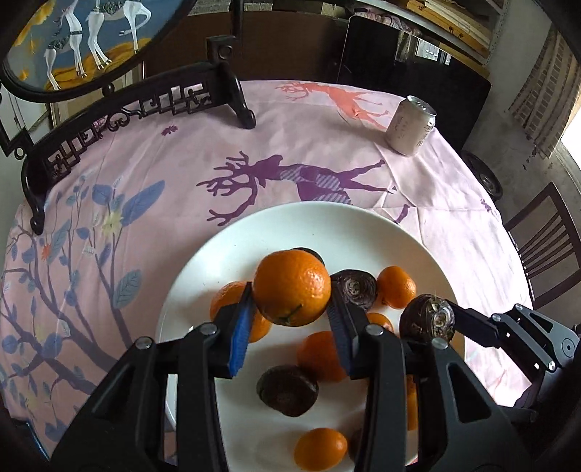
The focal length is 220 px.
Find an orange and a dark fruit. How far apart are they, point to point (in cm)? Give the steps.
Orange: at (291, 284), depth ≈ 9.6 cm
Dark fruit: at (285, 389), depth ≈ 11.6 cm
Offset in the image plane ≈ 7.7 cm
Depth offset = 11.6 - 9.6 = 2.0 cm
Distance = √(offset in the image plane² + depth offset²) = √(7.7² + 2.0²) = 8.0 cm
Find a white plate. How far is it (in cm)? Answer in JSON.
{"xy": [349, 236], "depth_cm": 19.9}
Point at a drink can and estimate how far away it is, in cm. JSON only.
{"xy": [412, 123], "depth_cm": 27.0}
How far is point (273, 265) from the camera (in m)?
0.101
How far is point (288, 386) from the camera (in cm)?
11.6
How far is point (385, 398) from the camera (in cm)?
4.5
